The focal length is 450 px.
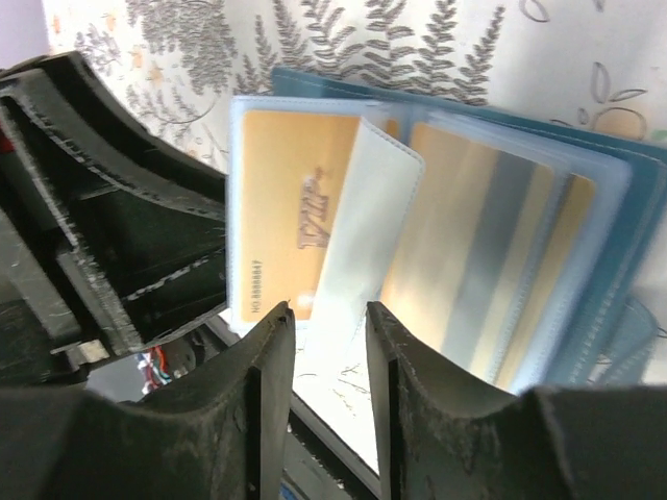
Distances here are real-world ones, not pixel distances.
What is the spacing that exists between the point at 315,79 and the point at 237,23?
66mm

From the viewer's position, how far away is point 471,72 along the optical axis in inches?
5.77

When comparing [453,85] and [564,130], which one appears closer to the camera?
[564,130]

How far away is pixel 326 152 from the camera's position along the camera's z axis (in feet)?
0.498

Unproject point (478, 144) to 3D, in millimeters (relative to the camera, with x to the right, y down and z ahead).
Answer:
(44, -32, 137)

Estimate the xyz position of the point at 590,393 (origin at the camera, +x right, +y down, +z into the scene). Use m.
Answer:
(0.019, 0.011, 0.034)

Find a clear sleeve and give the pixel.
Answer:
(350,250)

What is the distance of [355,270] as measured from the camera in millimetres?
154

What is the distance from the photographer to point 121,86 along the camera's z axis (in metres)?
0.350

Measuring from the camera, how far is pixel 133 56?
32.1 centimetres

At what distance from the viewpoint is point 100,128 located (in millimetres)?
172

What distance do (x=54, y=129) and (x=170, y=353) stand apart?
30.8 cm

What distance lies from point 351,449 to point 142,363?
1.044ft

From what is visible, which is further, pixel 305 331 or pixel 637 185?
pixel 305 331

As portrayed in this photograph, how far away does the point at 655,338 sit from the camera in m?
0.127

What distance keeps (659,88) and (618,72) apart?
1.1 centimetres

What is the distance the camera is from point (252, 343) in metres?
0.105

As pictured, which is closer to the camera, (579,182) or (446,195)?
(579,182)
